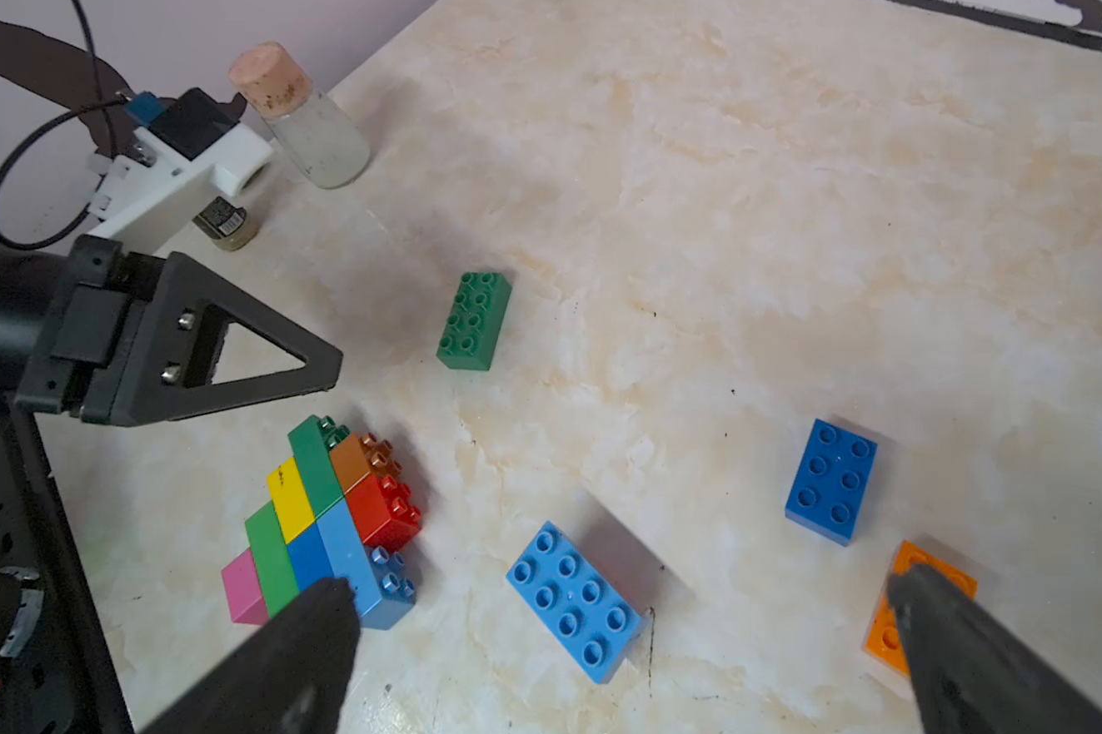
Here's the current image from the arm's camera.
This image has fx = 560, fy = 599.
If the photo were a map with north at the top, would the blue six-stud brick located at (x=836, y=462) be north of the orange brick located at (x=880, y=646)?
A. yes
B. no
A.
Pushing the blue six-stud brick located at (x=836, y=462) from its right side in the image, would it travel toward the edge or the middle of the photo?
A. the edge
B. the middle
B.
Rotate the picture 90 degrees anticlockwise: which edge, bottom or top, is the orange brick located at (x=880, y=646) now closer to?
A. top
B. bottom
A.
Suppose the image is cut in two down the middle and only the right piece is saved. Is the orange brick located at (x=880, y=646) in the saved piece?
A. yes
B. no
A.
